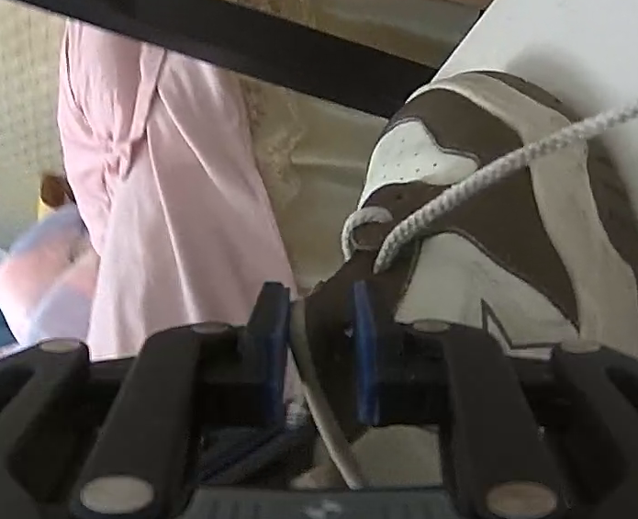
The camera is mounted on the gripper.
[request] does the surface at <578, 274> sit further than 380 mm away from the lens
Return a boolean.
[reply] false
[request] does the surface at <427, 255> sit further than 300 mm away from the lens
Return a boolean.
[reply] false
[request] does the surface at <465, 294> sit further than 70 mm away from the lens
Return a boolean.
[reply] true
[request] does the surface at <400, 402> sit further than 71 mm away from the lens
Return a boolean.
[reply] true
[request] does the surface at <285, 50> sit further than 600 mm away from the lens
Return a boolean.
[reply] false
[request] does the surface at <581, 228> sit further than 100 mm away from the lens
Return a boolean.
[reply] true
